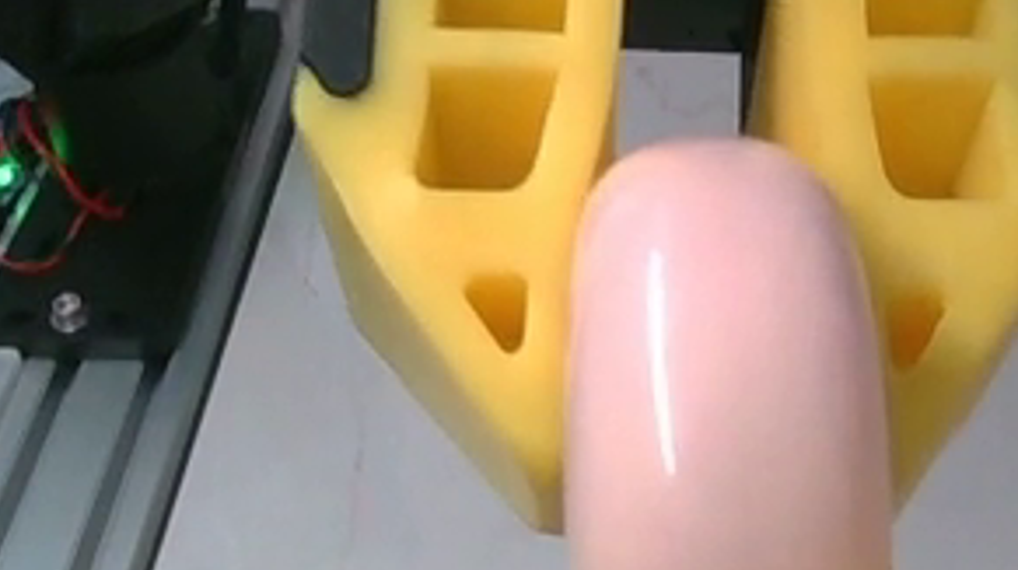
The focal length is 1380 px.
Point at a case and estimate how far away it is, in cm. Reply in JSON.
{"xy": [722, 529], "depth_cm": 7.9}
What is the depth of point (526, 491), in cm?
10.4
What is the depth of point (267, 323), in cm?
47.6
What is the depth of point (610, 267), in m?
0.088
